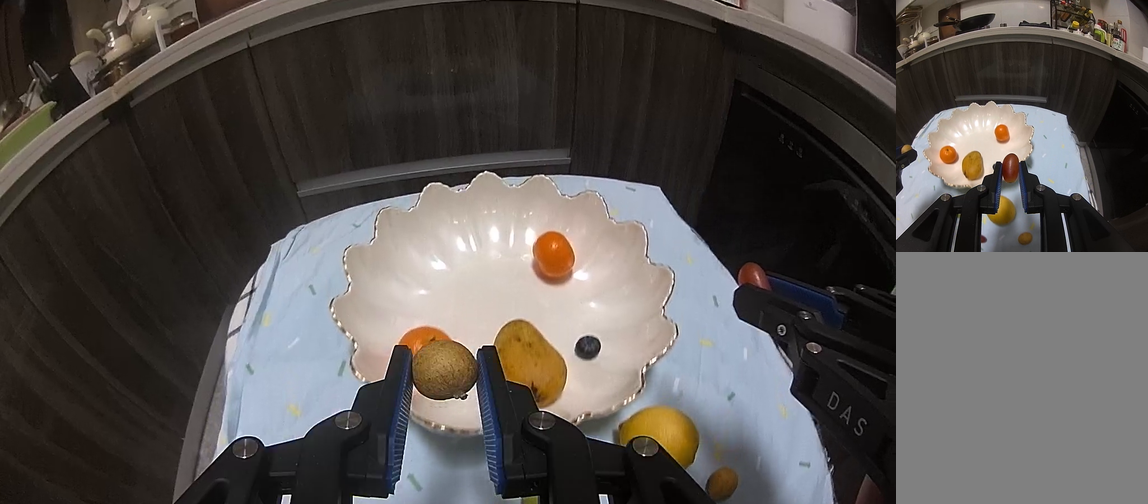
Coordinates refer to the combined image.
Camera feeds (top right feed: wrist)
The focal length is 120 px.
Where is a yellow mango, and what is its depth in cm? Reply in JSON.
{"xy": [971, 167], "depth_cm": 24.3}
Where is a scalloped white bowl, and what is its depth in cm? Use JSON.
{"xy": [977, 116], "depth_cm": 38.3}
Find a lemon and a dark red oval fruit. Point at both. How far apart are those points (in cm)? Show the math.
Lemon: at (1002, 211), depth ≈ 17.0 cm
Dark red oval fruit: at (1010, 167), depth ≈ 11.3 cm
Gap across the image ≈ 9.7 cm
Depth gap = 17.0 − 11.3 = 5.7 cm
Straight-line distance = √(gap across the image² + depth gap²) = √(9.7² + 5.7²) = 11.3 cm
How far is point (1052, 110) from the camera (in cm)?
69.0
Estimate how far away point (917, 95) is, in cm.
71.8
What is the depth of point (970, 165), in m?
0.248
